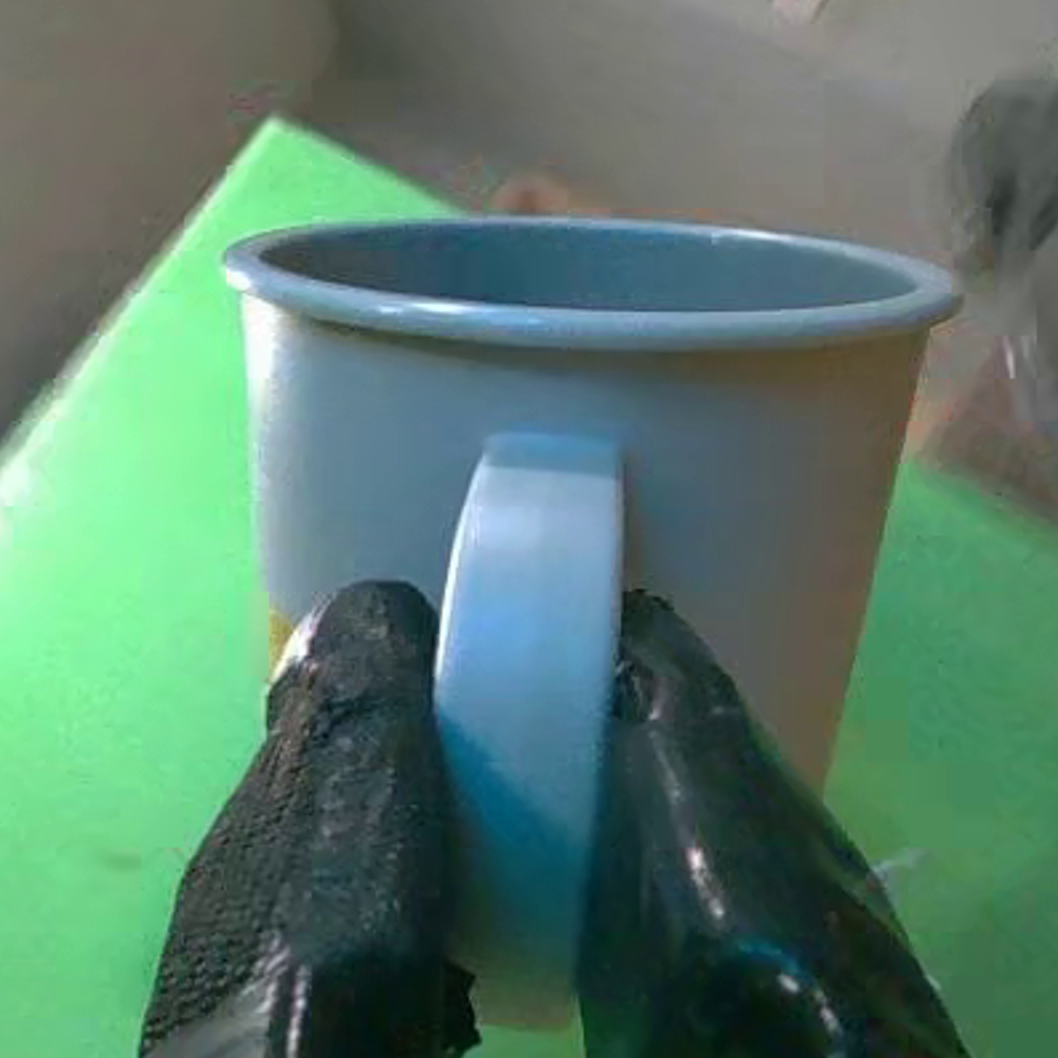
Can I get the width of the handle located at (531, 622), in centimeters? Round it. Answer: ~1 cm
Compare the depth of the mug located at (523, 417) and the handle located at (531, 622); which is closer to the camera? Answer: the handle
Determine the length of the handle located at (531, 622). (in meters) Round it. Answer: ~0.05 m
